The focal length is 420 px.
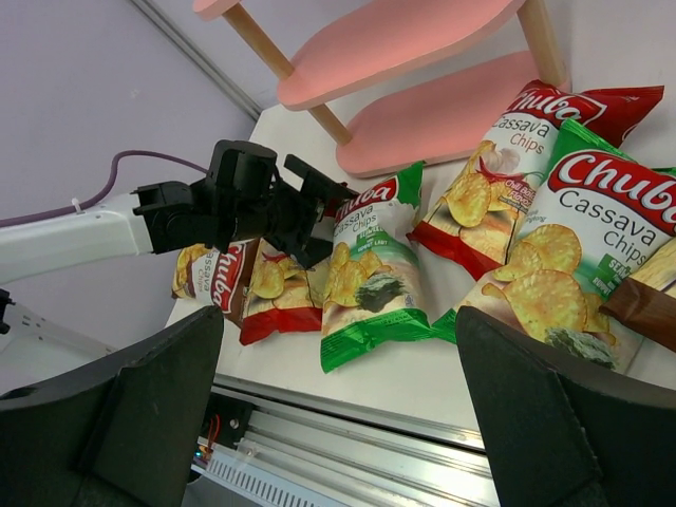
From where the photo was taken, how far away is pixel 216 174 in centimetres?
46.5

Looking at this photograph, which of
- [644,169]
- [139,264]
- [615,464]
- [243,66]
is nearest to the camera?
[615,464]

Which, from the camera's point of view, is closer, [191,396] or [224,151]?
[191,396]

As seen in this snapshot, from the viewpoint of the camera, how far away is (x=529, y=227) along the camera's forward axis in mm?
394

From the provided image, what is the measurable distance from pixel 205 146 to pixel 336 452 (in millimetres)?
829

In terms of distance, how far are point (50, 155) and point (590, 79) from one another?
929 mm

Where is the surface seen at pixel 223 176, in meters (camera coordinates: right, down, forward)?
(-0.135, -0.092, 0.468)

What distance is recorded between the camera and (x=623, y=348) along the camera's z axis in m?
0.361

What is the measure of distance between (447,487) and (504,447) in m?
0.375

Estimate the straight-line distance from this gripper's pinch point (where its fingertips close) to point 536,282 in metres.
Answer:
0.284

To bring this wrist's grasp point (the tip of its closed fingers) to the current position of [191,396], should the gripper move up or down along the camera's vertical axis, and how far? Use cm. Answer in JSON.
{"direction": "down", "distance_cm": 2.1}

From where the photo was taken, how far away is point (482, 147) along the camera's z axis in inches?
19.61

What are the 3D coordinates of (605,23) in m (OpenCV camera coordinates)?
(0.377, -0.335, 0.585)

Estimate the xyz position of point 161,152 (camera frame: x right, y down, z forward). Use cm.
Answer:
(-42.3, -24.6, 96.0)

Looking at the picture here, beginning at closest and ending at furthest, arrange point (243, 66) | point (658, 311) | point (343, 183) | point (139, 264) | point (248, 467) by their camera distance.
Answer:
1. point (658, 311)
2. point (248, 467)
3. point (343, 183)
4. point (139, 264)
5. point (243, 66)

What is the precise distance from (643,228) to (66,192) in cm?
93.9

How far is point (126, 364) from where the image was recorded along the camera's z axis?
0.293 feet

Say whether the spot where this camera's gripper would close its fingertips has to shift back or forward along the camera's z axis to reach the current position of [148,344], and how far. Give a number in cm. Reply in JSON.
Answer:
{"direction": "back", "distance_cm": 4.5}

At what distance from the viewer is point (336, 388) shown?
561 mm

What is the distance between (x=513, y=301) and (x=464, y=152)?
0.294m

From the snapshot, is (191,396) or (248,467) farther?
(248,467)

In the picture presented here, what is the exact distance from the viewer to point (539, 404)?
0.086 meters

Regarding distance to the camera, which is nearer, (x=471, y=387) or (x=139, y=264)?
(x=471, y=387)

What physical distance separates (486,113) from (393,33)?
180 millimetres

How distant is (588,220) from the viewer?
36.9cm

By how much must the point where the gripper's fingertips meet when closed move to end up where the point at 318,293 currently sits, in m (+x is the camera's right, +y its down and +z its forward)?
(-0.033, 0.032, 0.454)

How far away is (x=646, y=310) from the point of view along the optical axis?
34.0 cm
